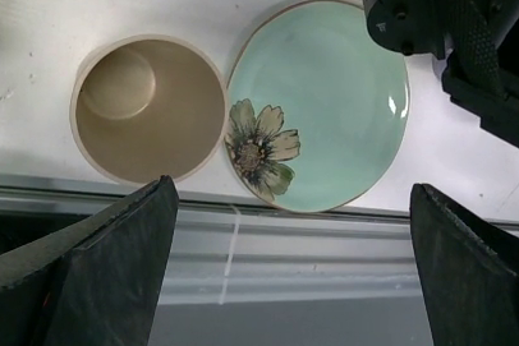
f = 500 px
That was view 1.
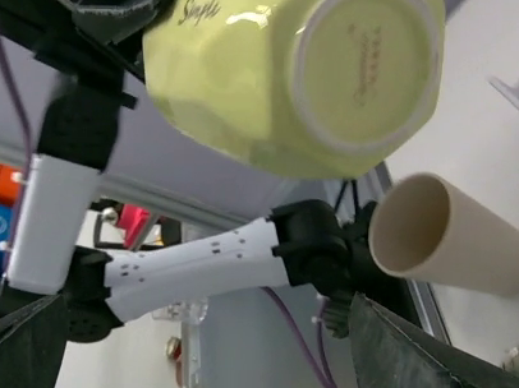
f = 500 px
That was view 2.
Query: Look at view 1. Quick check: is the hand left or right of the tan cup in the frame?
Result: right
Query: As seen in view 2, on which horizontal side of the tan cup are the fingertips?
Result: left
